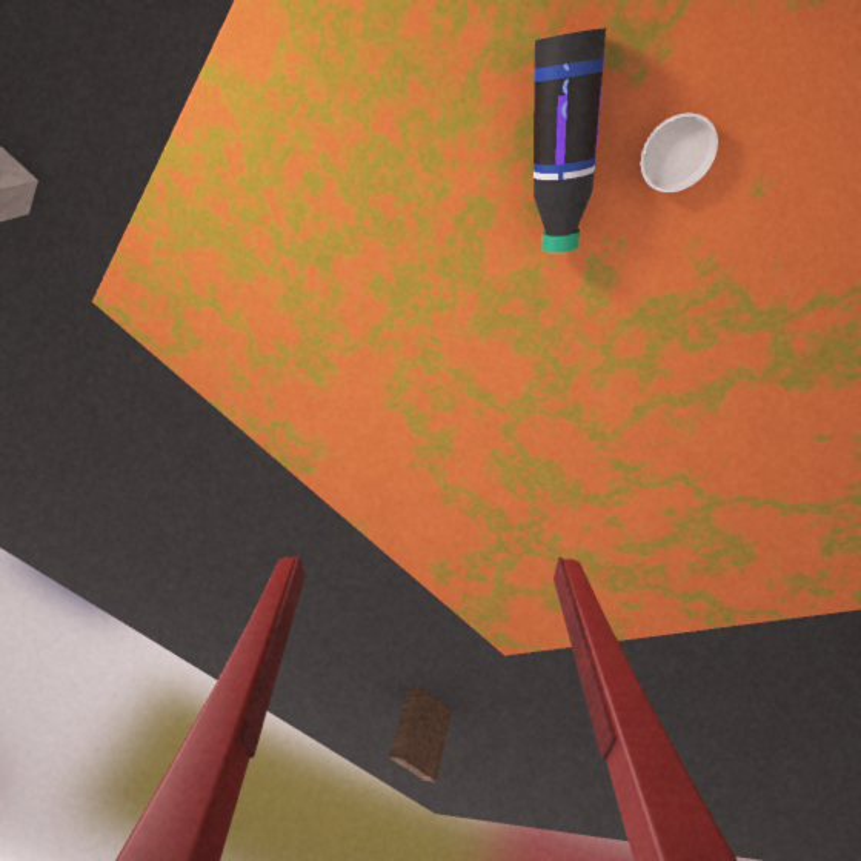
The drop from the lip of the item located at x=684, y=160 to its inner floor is 10 millimeters.
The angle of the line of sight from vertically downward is 42°.
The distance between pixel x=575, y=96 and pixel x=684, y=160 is 104 millimeters.
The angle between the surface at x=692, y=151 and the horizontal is 0°.
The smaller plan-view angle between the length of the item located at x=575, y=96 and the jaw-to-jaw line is 82°.
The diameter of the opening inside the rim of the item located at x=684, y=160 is 46 millimeters.
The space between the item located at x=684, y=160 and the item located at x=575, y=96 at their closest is 33 millimeters.
